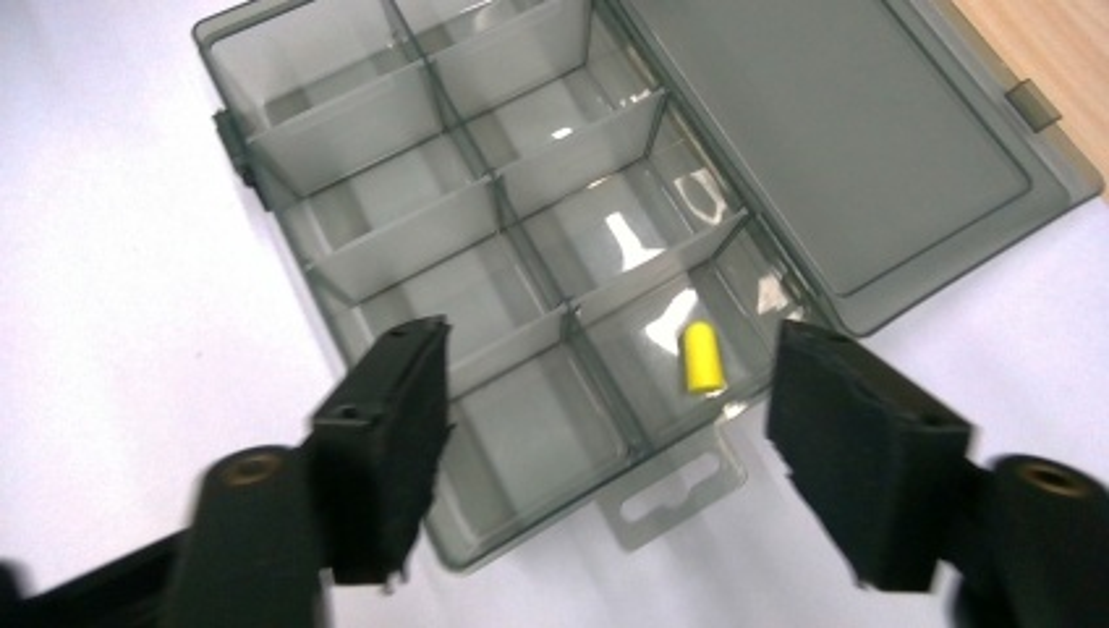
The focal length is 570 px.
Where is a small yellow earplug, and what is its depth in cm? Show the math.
Location: (699, 338)
Edges: (700, 322), (705, 390)
Size in the image = √((705 - 700)² + (390 - 322)²) = 68 px
Actual size ≈ 2.3 cm
Depth = focal length · actual size / size in the image = 570 · 2.3 / 68 = 19.3 cm
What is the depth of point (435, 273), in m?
0.212
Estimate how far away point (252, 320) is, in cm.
20.9
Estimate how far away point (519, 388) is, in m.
0.202
